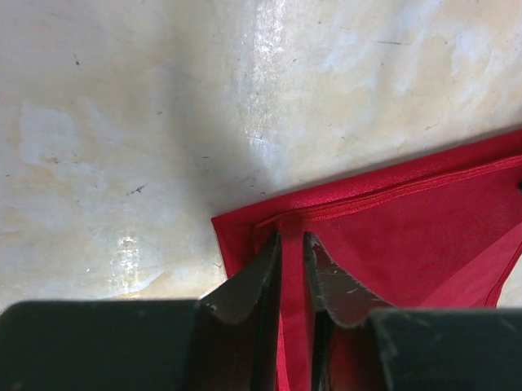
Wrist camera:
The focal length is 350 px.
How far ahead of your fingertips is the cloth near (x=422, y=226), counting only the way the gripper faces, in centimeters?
2.8 centimeters in the pointing direction.

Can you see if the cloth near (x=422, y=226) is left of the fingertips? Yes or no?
no

